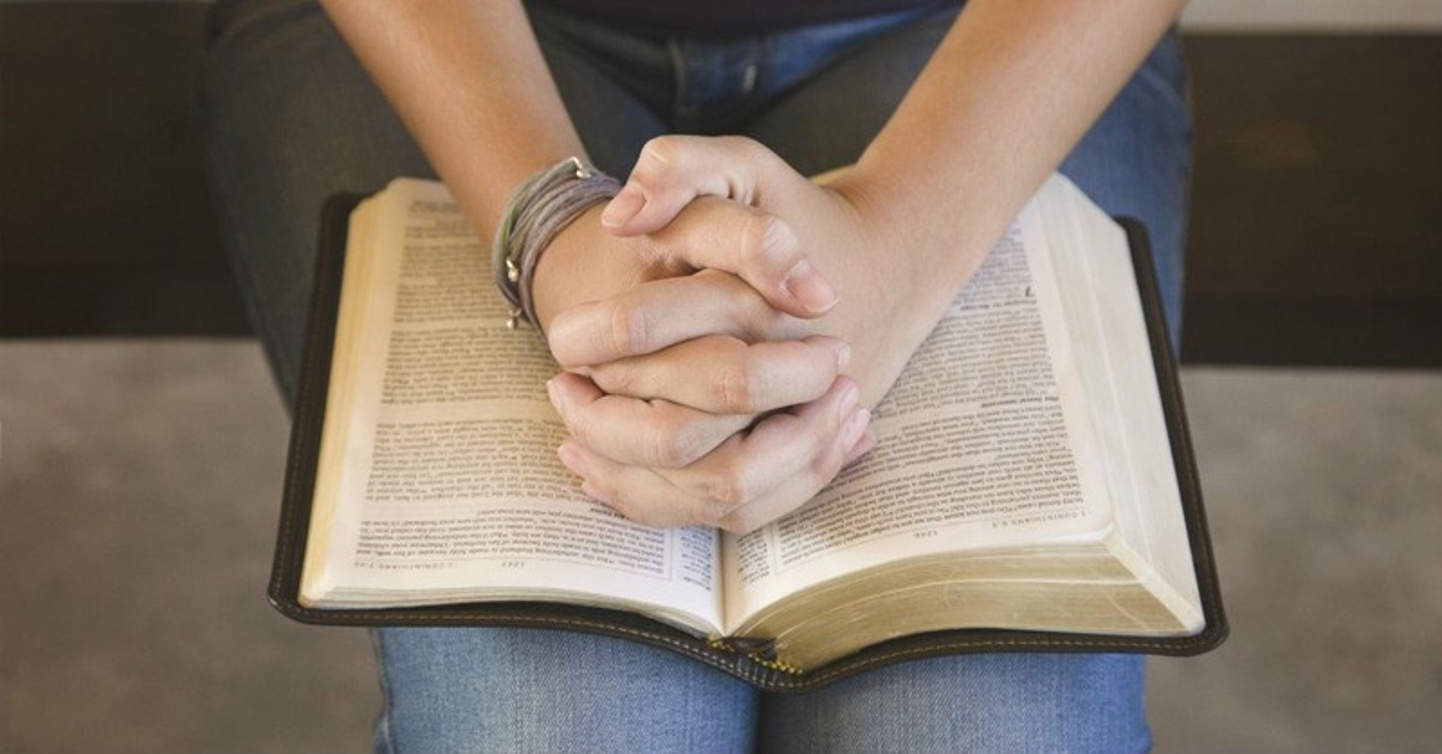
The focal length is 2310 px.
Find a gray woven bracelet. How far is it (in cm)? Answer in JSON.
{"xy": [541, 226], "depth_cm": 78.0}
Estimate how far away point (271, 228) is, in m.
0.896
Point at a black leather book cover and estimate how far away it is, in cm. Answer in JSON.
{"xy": [673, 635], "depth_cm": 73.4}
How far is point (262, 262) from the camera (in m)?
0.899
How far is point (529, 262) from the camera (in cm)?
77.9
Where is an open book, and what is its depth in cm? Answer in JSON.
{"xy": [819, 588], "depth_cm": 72.2}
